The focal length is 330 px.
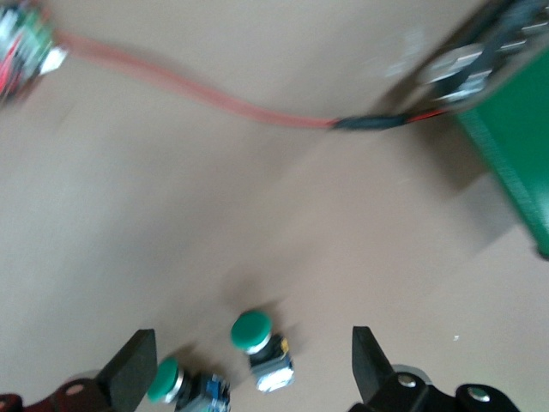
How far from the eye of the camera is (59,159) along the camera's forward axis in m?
0.240

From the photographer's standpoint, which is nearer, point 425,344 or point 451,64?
point 451,64

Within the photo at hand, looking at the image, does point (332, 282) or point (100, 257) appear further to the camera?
point (332, 282)

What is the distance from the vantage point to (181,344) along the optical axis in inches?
12.67

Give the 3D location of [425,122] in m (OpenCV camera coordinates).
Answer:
(0.118, -0.070, 0.264)

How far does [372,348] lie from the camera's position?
0.127 meters

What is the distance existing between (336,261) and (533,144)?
170mm

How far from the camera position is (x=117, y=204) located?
25.9 cm

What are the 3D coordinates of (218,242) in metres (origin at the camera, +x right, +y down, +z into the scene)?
(-0.050, 0.028, 0.283)

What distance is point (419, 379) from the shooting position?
0.104 meters

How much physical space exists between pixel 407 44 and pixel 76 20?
224mm

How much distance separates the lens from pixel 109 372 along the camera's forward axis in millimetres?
115

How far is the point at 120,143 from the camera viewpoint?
9.51 inches

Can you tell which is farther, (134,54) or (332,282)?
(332,282)

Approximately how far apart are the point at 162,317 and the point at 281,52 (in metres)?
0.247

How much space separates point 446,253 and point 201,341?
0.253 m

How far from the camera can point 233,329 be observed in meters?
0.307
